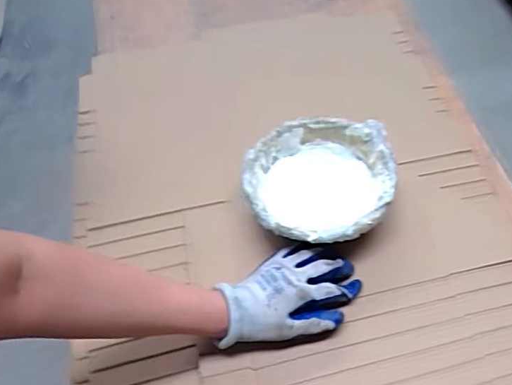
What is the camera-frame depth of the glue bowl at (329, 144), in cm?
60.2
